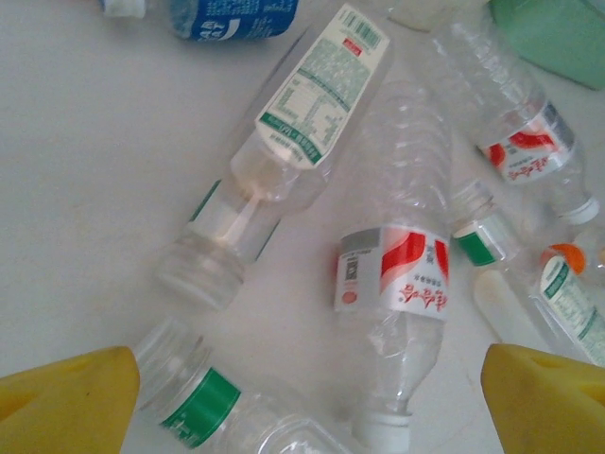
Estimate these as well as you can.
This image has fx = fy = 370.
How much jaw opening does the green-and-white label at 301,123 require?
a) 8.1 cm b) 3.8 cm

b)

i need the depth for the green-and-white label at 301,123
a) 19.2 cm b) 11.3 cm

a)

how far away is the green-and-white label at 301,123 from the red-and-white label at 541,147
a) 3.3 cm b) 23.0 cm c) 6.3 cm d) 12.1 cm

b)

